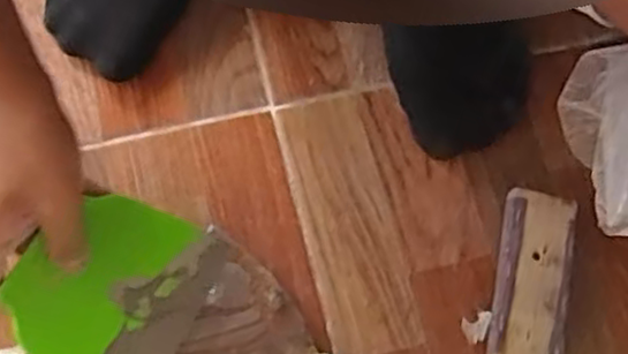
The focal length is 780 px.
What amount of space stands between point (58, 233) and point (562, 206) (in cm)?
30.9

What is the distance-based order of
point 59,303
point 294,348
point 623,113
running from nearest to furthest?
point 623,113 → point 59,303 → point 294,348

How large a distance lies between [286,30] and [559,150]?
0.203 m

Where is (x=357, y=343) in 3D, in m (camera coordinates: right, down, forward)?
(0.027, 0.103, 0.493)

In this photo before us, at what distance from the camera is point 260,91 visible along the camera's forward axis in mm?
533

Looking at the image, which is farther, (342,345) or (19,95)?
(342,345)

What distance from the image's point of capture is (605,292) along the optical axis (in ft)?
1.700

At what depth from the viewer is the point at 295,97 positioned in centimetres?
53.5

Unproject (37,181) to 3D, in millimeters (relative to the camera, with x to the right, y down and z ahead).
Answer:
(-140, 2, 385)

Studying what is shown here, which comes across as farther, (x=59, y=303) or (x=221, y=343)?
(x=221, y=343)

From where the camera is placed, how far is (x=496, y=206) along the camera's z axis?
0.526 m

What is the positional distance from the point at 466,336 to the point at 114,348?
0.218m

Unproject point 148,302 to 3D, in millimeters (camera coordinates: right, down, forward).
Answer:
(-98, 74, 457)

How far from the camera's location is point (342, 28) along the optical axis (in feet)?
1.801

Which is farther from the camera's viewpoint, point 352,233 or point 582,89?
point 352,233

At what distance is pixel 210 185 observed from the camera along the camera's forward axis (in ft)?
1.671

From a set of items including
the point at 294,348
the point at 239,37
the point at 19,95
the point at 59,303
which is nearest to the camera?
the point at 19,95

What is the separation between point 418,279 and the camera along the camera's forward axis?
20.02 inches

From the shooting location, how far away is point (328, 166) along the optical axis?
52.4 cm

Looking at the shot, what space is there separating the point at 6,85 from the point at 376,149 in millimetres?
247

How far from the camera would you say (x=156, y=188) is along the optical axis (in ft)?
1.658

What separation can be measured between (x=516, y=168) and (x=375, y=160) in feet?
0.316

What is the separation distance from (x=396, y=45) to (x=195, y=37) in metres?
0.139
